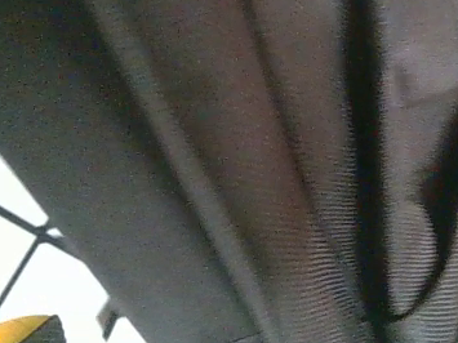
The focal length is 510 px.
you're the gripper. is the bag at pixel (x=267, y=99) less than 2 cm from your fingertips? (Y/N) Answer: N
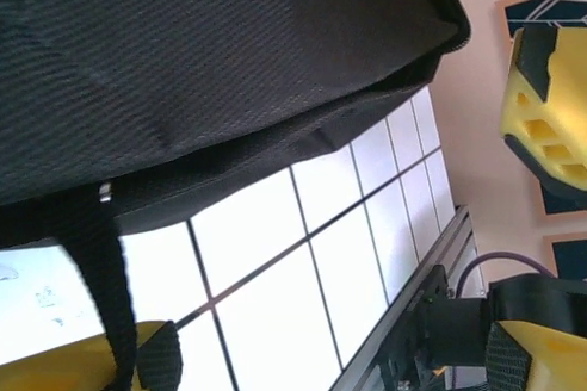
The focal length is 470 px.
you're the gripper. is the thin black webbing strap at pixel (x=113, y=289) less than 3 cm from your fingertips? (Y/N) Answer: N
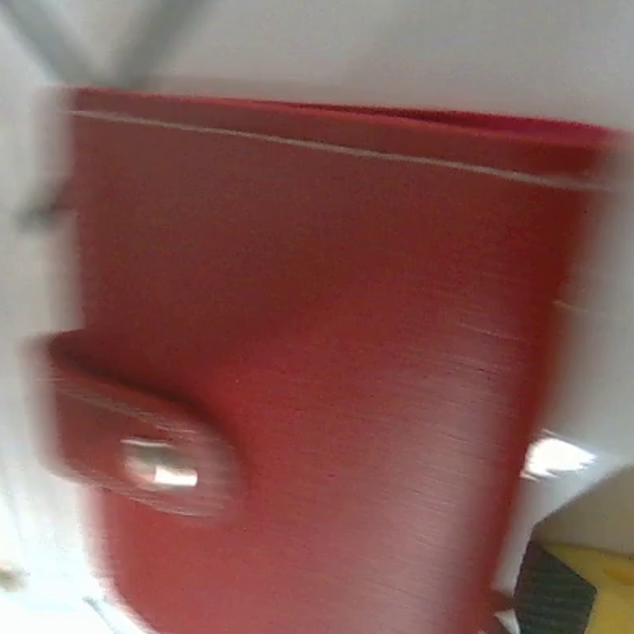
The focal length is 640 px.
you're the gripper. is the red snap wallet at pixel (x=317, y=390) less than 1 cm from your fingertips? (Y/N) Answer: N
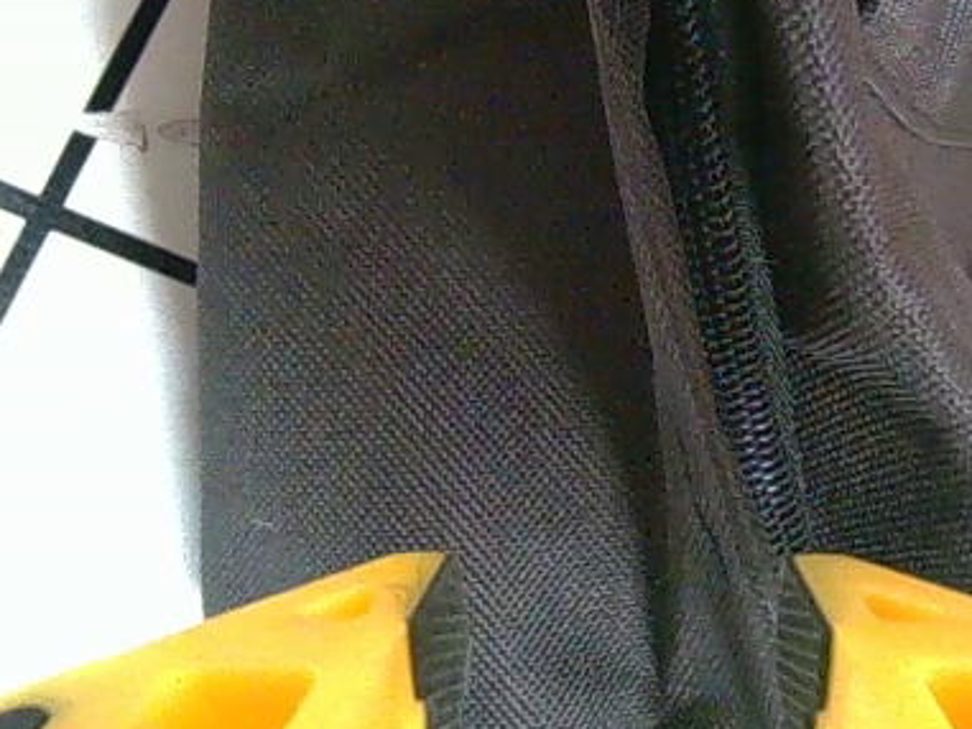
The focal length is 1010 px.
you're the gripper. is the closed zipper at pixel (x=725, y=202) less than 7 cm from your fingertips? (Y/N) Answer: Y
